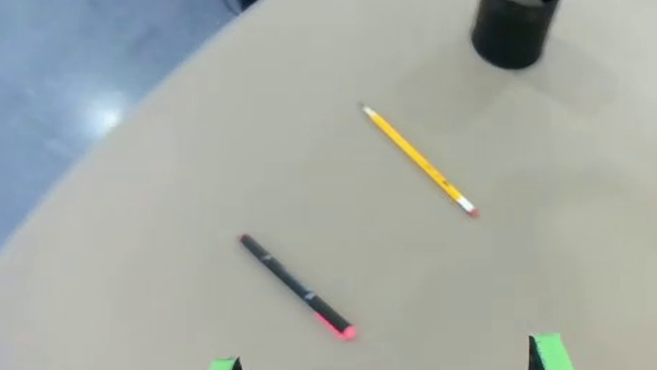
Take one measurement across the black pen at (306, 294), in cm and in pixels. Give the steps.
Real span ~ 13.3 cm
Endpoints: (246, 235), (352, 338)
Apparent span = sqrt((352 - 246)**2 + (338 - 235)**2) = 148 px
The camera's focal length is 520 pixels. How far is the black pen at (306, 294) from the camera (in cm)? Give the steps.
Depth = focal length * real span / apparent span = 520 * 13.3 / 148 = 46.7 cm
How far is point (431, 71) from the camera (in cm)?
52.6
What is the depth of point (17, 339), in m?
0.43
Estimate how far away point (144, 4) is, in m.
1.78
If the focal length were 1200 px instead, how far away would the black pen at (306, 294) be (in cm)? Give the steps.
Depth = focal length * real span / apparent span = 1200 * 13.3 / 148 = 107.8 cm
